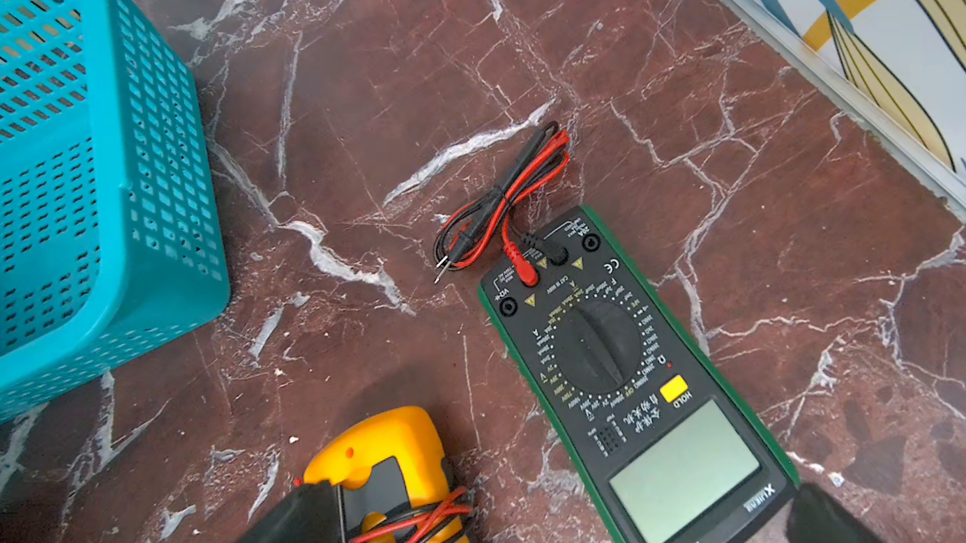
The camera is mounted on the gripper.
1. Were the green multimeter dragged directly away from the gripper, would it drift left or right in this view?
Right.
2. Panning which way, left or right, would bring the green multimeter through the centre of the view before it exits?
Right.
